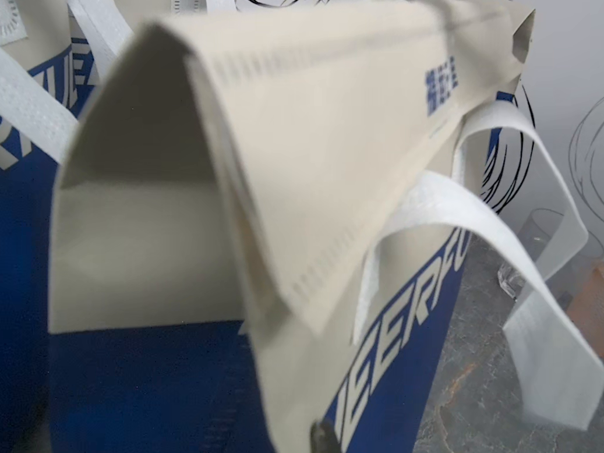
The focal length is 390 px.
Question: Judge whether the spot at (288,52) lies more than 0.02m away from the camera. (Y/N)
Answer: Y

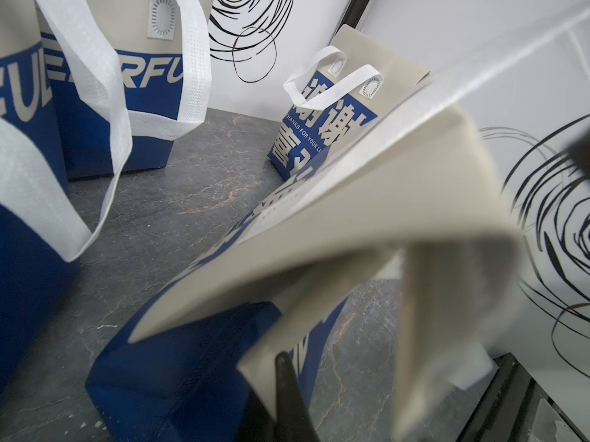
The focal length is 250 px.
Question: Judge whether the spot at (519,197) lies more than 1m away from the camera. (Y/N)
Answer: N

